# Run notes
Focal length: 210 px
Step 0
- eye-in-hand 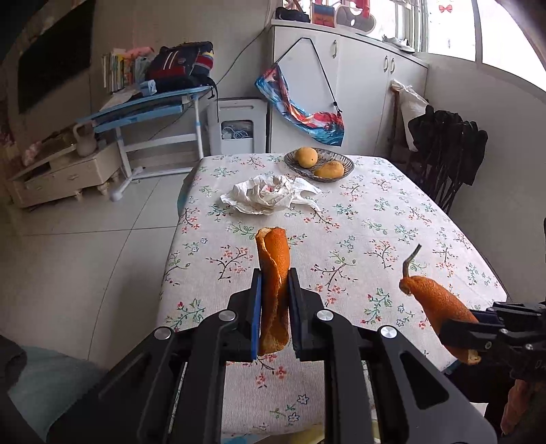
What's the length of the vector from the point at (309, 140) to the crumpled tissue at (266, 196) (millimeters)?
1154mm
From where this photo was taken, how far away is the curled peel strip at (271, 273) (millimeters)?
111mm
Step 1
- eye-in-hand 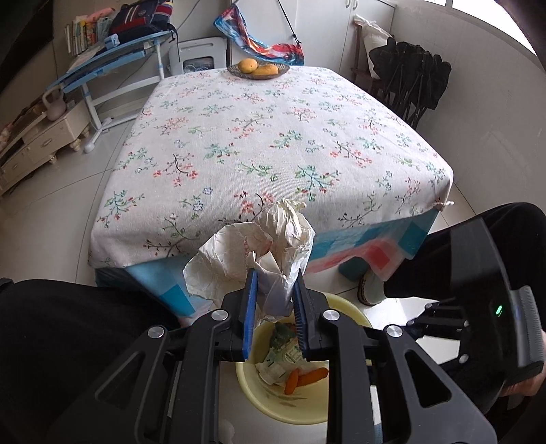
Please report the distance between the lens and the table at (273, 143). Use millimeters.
240mm
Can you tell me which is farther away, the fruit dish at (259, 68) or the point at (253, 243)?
the fruit dish at (259, 68)
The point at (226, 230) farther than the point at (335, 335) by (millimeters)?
75mm
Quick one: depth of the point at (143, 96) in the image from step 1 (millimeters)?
1157mm
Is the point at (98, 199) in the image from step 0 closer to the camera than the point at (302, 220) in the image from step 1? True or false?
false
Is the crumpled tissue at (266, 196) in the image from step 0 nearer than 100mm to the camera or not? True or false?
false
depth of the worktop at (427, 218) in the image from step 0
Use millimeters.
318mm
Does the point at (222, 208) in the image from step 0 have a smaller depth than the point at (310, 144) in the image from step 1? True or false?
false
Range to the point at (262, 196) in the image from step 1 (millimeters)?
187mm
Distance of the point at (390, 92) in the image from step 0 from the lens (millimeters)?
1104mm
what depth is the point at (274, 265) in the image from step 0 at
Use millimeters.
113mm
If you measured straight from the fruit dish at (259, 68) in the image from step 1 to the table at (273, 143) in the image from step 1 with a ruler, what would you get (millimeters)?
288mm
